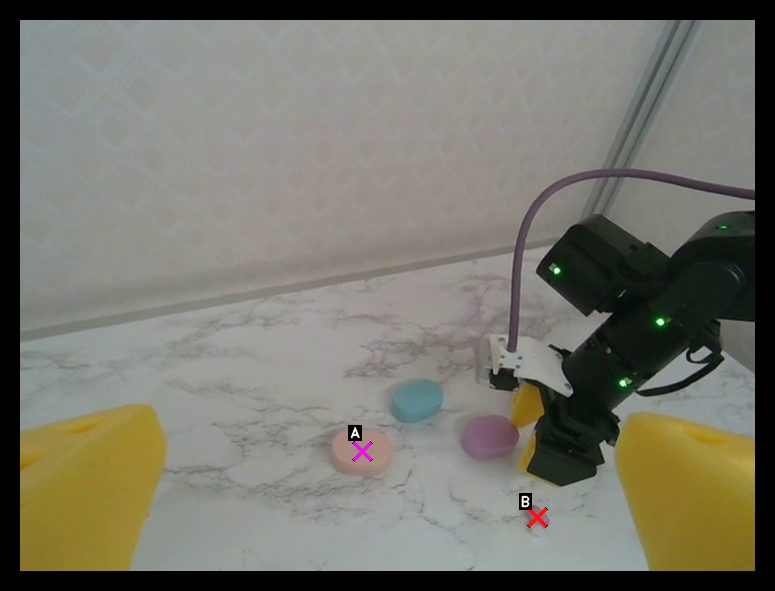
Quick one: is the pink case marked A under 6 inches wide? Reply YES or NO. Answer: YES
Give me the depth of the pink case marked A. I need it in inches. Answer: about 17.0 inches
